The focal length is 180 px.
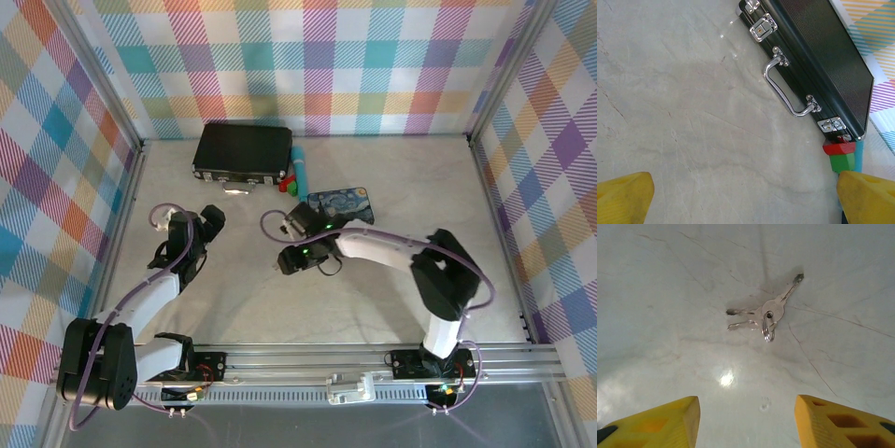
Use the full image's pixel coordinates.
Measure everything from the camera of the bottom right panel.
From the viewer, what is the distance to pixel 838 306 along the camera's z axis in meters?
0.121

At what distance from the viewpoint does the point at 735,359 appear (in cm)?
15.1

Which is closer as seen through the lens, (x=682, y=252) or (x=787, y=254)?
(x=787, y=254)

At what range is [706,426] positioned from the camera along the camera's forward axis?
0.558ft

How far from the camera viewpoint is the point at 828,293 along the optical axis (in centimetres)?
12.2

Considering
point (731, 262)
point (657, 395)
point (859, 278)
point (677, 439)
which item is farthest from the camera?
point (657, 395)

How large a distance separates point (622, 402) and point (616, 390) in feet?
0.051

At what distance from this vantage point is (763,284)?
135 millimetres

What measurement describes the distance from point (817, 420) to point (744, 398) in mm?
94

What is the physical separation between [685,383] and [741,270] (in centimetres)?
11.4

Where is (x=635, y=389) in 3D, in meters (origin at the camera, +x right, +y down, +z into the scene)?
(-0.117, 0.057, 0.196)

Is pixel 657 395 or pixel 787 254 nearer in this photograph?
pixel 787 254

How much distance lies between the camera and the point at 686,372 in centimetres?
17.0

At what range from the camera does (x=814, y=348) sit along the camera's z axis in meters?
0.129

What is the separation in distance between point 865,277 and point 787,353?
7.0cm

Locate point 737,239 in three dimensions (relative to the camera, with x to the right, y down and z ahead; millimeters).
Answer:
(-4, -73, 137)

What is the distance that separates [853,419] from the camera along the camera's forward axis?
6.8 centimetres
